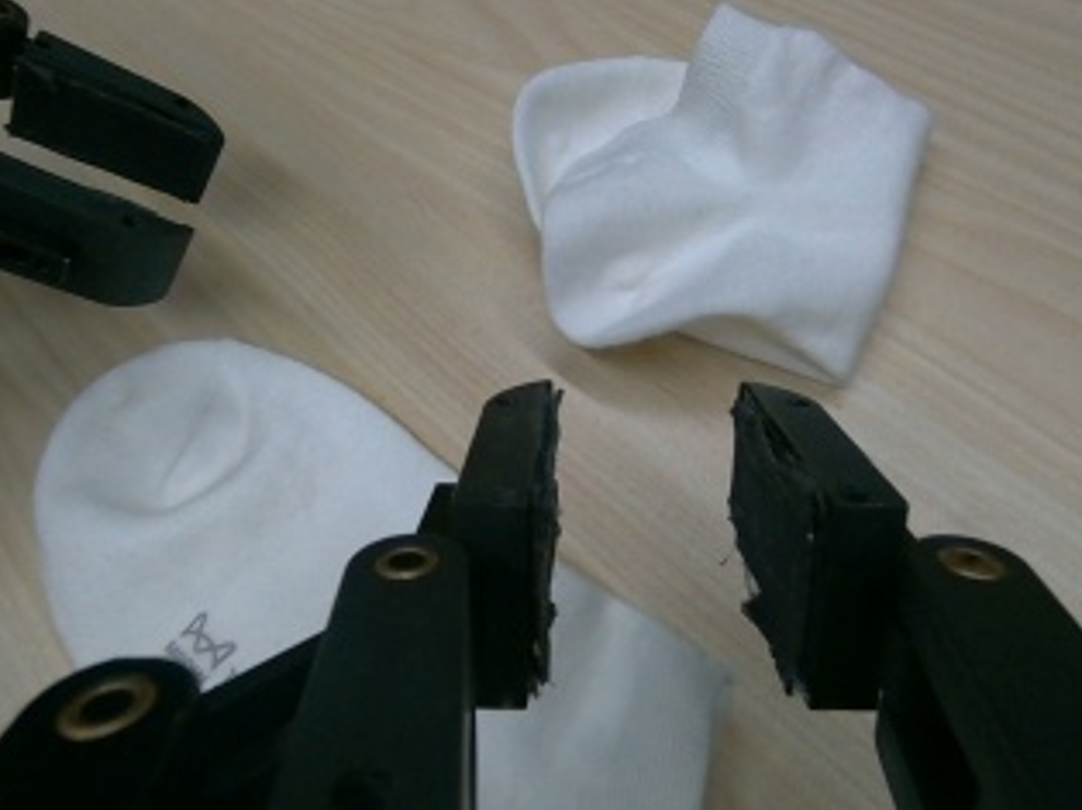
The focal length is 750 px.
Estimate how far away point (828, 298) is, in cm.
16.0
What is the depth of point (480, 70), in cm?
22.9
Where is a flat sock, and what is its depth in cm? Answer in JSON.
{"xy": [215, 484], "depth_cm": 16.9}
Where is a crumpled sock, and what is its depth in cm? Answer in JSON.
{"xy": [732, 198], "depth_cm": 17.7}
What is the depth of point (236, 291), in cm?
19.8
